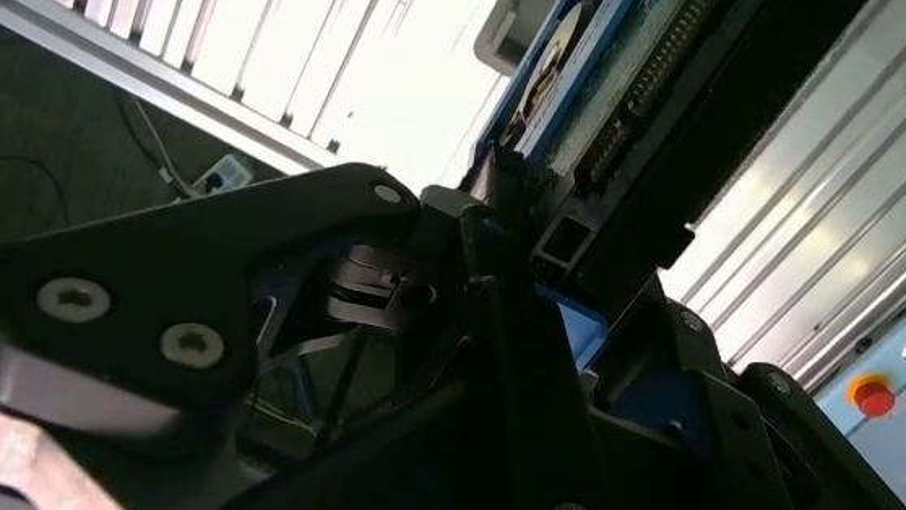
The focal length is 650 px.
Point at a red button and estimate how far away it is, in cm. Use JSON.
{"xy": [874, 397], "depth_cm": 53.0}
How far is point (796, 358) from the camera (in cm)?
59.0
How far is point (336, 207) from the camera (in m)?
0.104
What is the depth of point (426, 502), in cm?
7.0
